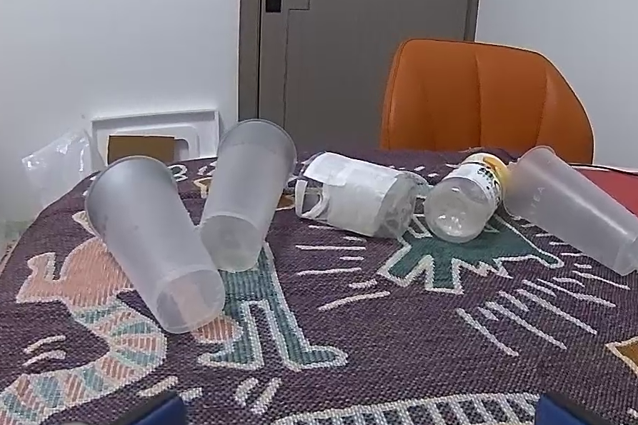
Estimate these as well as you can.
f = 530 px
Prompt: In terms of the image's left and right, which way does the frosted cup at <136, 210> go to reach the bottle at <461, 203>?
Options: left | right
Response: right

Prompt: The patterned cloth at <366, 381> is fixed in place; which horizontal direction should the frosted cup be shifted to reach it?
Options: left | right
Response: right

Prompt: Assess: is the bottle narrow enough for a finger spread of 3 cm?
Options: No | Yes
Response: No

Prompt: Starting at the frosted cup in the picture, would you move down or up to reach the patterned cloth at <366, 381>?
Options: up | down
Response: down

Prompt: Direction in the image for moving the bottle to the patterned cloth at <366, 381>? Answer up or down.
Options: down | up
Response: down

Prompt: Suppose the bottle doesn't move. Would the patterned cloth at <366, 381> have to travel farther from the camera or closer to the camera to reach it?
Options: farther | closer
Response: farther

